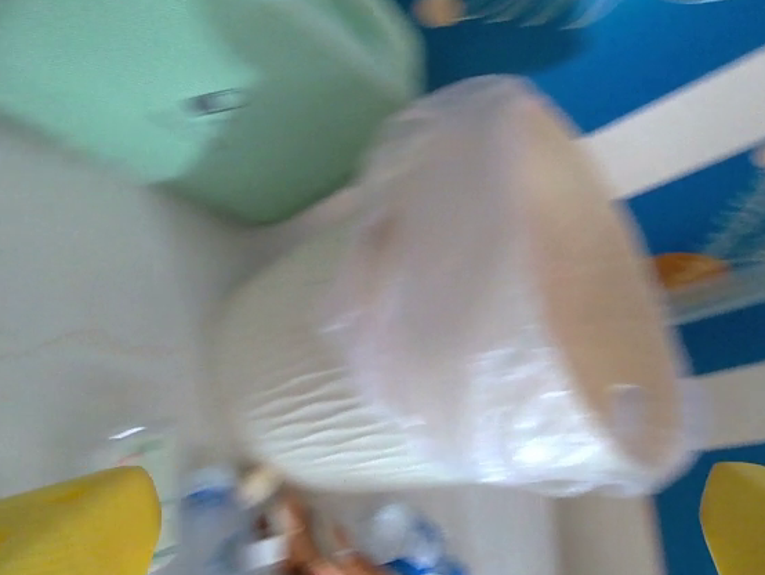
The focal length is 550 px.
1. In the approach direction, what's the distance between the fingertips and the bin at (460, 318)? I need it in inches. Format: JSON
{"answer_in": 6.5}
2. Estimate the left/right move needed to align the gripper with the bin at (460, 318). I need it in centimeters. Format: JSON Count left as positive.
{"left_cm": -1.7}
